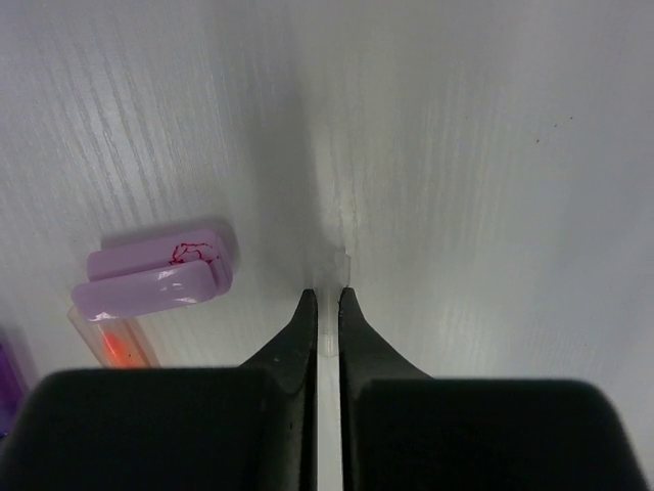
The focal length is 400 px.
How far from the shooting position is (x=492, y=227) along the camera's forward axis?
0.15m

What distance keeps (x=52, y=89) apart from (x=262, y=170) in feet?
0.19

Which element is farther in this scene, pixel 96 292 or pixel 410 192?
pixel 410 192

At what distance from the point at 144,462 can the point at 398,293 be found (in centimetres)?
13.5

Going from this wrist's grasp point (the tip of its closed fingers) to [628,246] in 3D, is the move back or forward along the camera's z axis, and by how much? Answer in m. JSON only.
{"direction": "forward", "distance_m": 0.023}

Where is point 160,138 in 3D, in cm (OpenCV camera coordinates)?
(-4.9, -3.1, 11.5)

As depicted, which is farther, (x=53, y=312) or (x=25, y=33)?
(x=53, y=312)

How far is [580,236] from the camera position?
16.4 cm

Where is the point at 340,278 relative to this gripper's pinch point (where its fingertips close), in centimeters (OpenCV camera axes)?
(0.5, -0.7, 0.1)

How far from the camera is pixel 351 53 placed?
114 millimetres

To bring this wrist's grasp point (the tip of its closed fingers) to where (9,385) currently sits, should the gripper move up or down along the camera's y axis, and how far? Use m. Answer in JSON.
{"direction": "down", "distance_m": 0.028}

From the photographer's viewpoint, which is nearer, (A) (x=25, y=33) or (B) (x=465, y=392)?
(B) (x=465, y=392)

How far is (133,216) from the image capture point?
12.3cm

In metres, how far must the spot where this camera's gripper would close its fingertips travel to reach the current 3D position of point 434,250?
0.04

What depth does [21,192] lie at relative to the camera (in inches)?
4.49

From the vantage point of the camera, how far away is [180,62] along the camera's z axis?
107 mm

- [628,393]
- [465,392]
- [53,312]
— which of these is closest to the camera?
[465,392]

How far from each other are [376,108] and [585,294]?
13.4cm

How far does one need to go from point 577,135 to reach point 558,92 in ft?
0.06

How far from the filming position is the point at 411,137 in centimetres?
13.0

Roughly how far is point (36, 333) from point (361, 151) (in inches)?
4.98

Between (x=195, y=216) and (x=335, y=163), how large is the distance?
0.157 ft

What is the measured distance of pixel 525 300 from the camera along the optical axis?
175mm

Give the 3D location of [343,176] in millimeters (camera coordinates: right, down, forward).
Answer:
(4, -23, 131)

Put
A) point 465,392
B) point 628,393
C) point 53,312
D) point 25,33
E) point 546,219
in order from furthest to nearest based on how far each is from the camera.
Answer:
point 628,393
point 546,219
point 53,312
point 25,33
point 465,392

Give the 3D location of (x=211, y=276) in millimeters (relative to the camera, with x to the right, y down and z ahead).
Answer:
(-37, 9, 121)

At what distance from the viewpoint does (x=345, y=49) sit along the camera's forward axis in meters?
0.11
